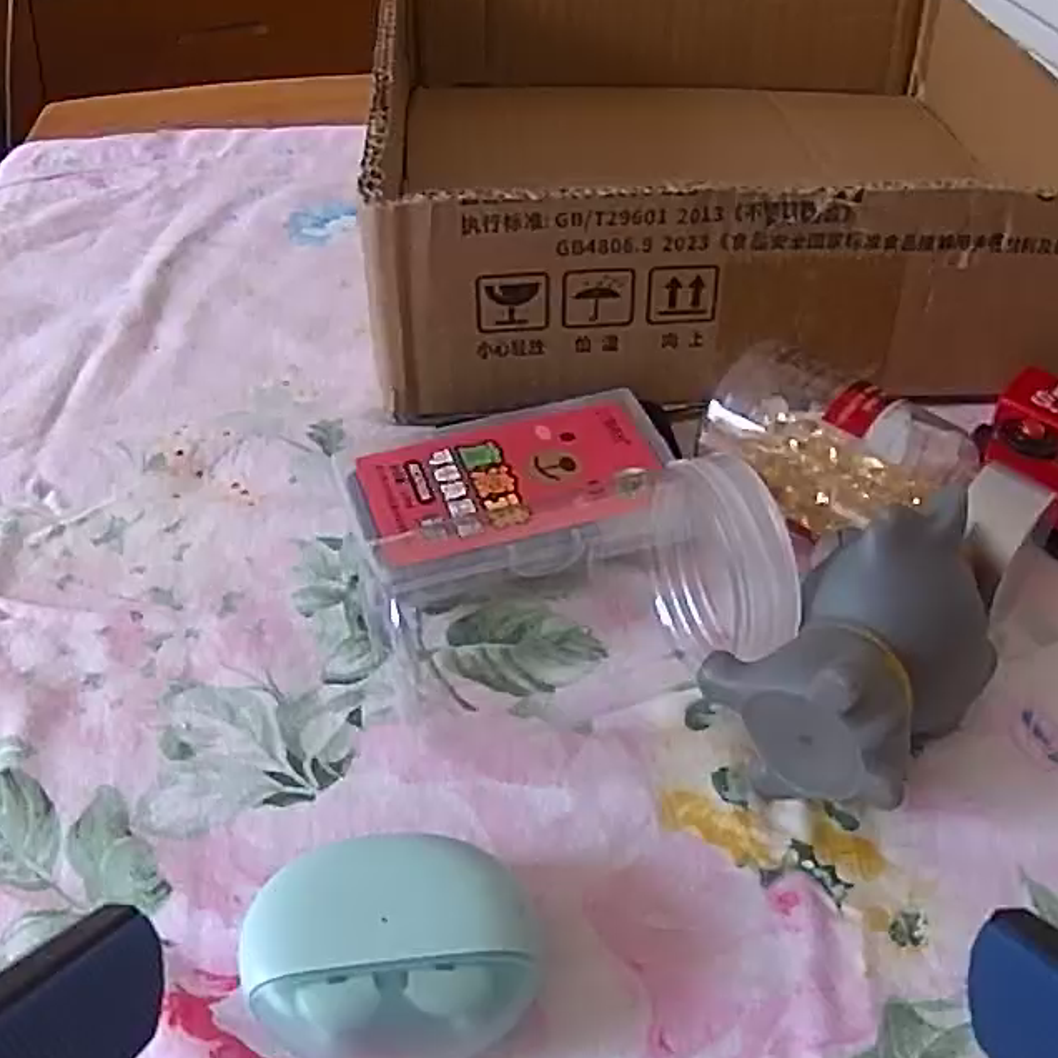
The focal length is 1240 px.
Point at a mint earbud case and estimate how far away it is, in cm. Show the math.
Location: (388, 949)
Opposite edges: (237, 955), (543, 955)
Span in pixels = 543 − 237 = 306 px
True span ≈ 5.9 cm
Distance = focal length × true span ÷ span in pixels = 1240 × 5.9 ÷ 306 = 23.9 cm
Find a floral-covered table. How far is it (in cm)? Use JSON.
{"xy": [52, 674], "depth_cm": 30.0}
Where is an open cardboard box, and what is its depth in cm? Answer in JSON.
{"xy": [751, 291], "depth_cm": 34.5}
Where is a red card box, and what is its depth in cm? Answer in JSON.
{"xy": [509, 491], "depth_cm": 32.2}
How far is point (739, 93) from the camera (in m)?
0.535
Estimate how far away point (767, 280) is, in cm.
34.3
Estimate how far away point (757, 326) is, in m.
0.354
